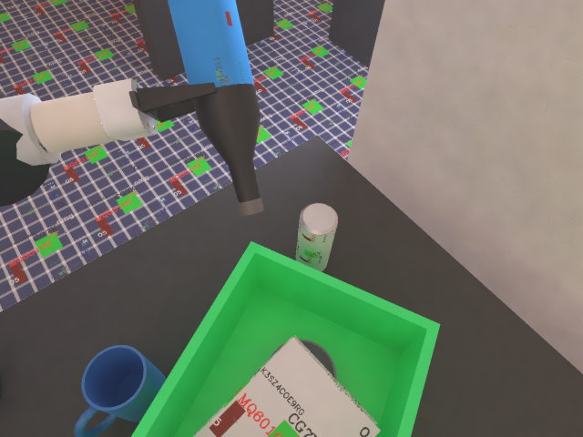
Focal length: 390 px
Give an estimate of the distance between the mug at pixel 117,386 and the can at pixel 316,235. (in inches)
about 13.2 inches
What depth does the camera see the can at pixel 316,235 at in inches?
about 20.8 inches
Tell me the distance between the bottle at pixel 231,77 and pixel 575,407. (in inches)
about 24.8 inches
Compare the depth of pixel 331,359 and the bottle at pixel 231,77; which is closer to the camera?
the bottle at pixel 231,77
Which one's further back, pixel 260,255 or pixel 195,144?
pixel 195,144
For pixel 322,289 and pixel 301,408, which is farther from the camera?
pixel 322,289
